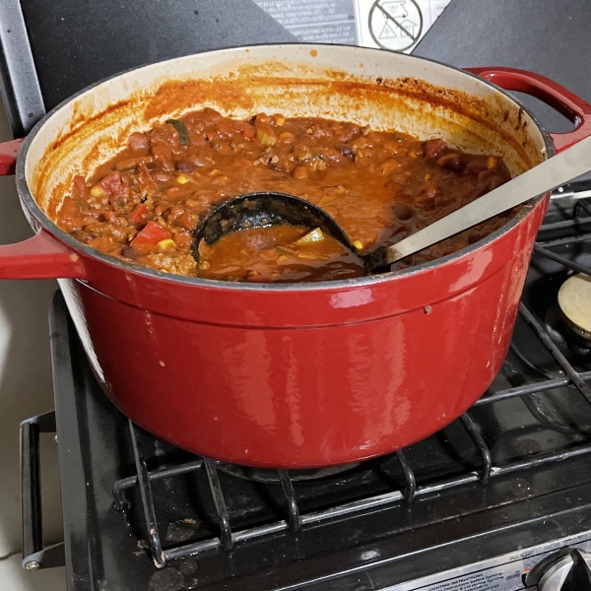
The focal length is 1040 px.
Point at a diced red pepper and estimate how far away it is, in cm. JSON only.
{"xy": [151, 234], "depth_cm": 52.6}
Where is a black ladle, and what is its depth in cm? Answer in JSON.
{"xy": [264, 218], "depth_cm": 54.2}
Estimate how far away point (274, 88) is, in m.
0.604
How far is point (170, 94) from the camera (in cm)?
59.0
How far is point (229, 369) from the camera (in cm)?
42.9
